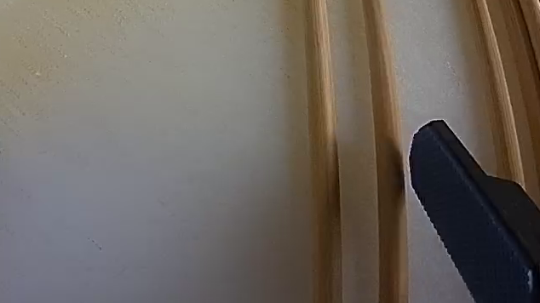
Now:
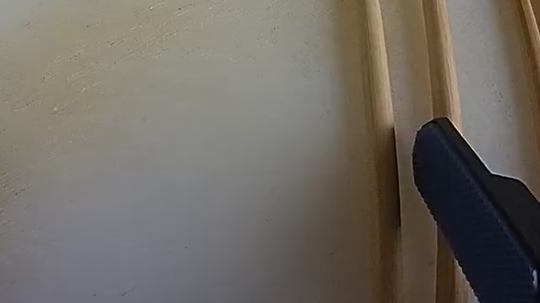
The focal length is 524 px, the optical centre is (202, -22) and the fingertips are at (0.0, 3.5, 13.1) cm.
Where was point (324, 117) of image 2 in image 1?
[273, 100]
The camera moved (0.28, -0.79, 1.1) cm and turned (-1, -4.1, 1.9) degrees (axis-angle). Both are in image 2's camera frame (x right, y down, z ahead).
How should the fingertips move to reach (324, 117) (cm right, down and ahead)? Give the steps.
Same point in image 1: (273, 100)
Lens distortion: too large to triangulate
Depth by eye ≈ 12.0 cm
Right of the camera ≈ 2.9 cm
Down from the camera ≈ 3.3 cm
From the fingertips = (right, down, depth) - fingertips = (2.9, 3.3, 12.0) - (0.0, 3.5, 13.1) = (2.9, -0.2, -1.1) cm
If I closed now, would that point be between the fingertips? maybe
